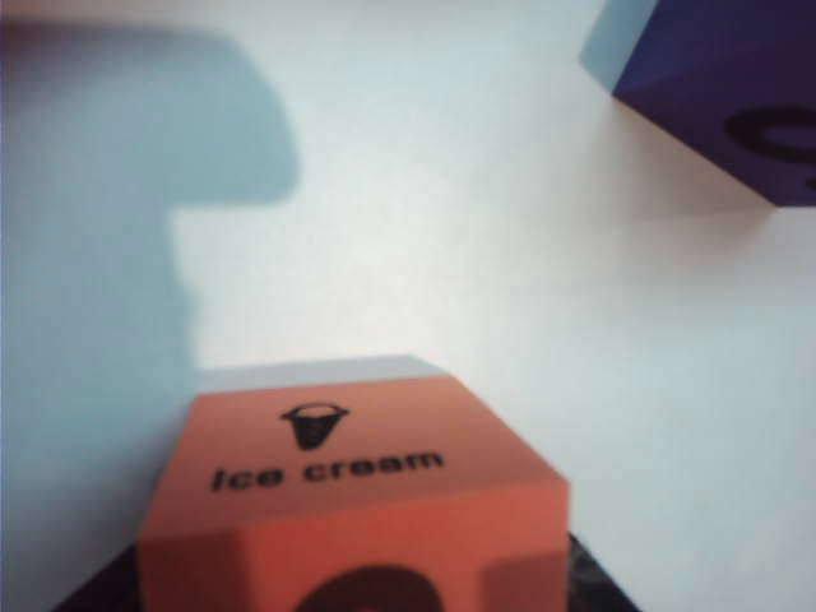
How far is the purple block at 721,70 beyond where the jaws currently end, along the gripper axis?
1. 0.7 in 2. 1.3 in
2.

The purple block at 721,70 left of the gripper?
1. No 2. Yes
1.

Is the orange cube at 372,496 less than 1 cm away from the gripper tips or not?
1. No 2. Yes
1.

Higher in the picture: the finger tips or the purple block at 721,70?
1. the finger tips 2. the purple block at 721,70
2.

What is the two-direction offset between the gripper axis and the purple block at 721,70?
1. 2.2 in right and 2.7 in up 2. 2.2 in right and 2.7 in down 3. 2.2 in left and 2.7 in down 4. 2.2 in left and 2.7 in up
1.

